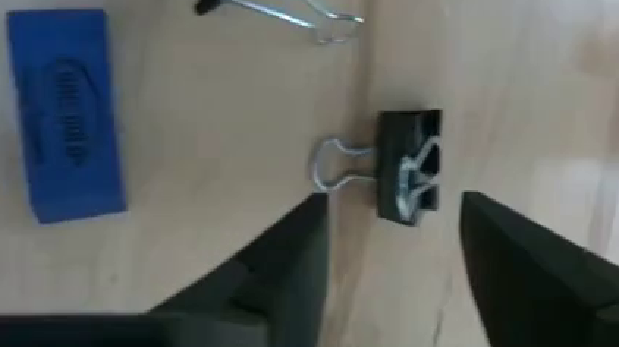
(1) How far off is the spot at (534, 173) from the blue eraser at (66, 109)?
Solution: Around 0.149 m.
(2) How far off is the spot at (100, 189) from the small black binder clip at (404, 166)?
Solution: Around 0.081 m.
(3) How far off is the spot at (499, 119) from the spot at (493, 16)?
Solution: Around 0.035 m.
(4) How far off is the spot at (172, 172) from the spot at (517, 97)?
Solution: Around 0.115 m.
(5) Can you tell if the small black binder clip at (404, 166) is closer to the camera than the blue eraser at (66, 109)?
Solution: No.
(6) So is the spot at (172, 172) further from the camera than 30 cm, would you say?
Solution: No.
